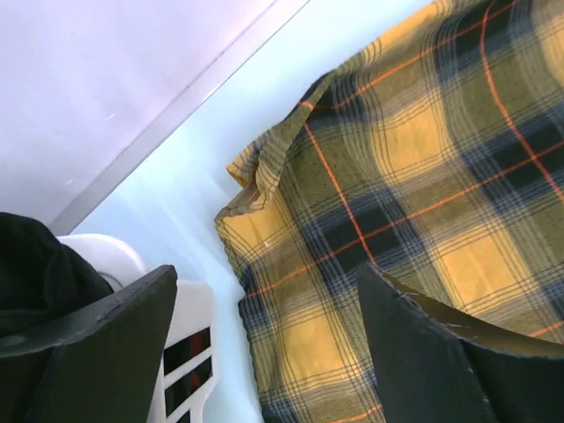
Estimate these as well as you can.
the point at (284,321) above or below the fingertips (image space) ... below
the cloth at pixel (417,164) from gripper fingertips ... 15.1 cm
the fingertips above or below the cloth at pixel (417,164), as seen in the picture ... below
